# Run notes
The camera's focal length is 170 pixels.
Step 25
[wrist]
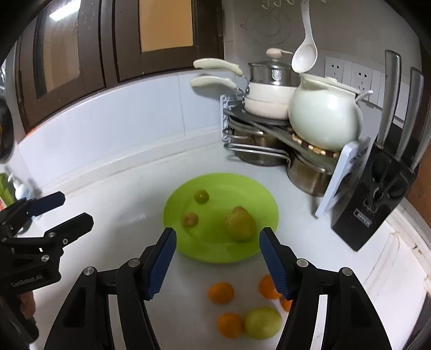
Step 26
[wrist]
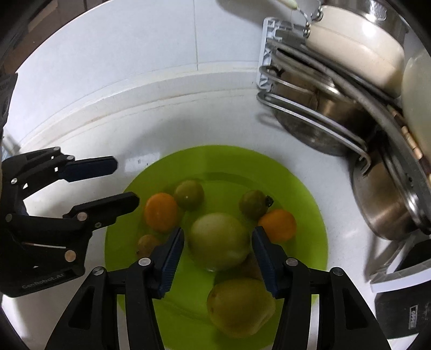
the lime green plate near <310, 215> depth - 0.148 metres
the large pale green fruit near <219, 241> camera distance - 0.102 metres
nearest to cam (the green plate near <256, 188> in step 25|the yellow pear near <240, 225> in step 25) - The yellow pear
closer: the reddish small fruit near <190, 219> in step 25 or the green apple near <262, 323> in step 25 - The green apple
